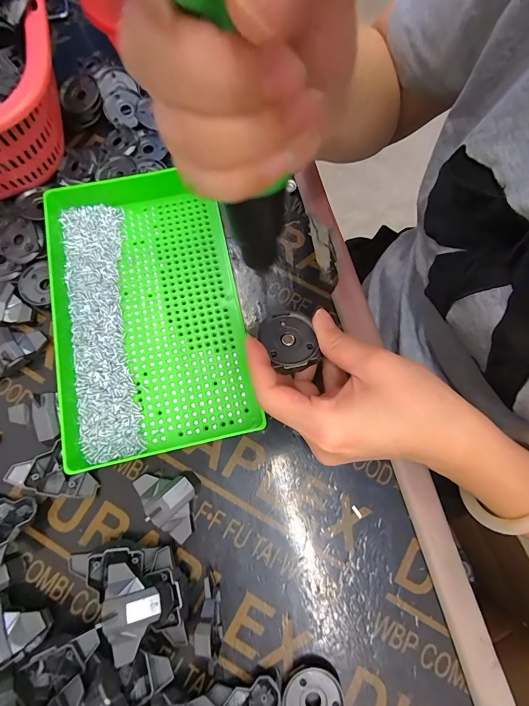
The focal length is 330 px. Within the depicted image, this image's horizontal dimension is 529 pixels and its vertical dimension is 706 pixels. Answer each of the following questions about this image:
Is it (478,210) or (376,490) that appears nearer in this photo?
(478,210)

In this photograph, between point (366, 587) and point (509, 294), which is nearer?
point (509, 294)

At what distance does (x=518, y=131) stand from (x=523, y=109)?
1.1cm

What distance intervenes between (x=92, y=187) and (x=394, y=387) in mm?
306

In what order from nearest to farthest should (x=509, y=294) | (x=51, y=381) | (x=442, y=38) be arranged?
(x=509, y=294)
(x=442, y=38)
(x=51, y=381)

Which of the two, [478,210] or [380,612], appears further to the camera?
[380,612]

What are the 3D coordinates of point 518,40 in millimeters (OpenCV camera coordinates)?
(149, -183, 195)

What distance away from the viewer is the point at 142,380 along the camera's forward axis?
28.4 cm

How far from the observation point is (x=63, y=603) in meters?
0.25

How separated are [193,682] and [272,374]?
9.21 inches

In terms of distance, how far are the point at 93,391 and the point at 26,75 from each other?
9.64 inches

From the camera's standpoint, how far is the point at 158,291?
30.6cm

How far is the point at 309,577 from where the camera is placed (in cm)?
25.5

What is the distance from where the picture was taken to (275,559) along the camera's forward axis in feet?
0.85

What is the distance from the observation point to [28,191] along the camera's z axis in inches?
13.07

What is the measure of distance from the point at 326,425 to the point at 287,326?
0.270 feet

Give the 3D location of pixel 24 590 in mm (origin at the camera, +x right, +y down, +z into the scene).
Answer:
(-180, 179, 254)

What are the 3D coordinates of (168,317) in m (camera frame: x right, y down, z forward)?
(-0.084, -0.031, 0.299)

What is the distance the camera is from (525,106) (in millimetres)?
190

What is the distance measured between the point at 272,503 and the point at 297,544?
0.118ft

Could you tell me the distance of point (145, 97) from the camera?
0.36 metres

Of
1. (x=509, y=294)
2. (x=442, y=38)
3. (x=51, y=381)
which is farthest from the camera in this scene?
(x=51, y=381)

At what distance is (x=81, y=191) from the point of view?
308 mm
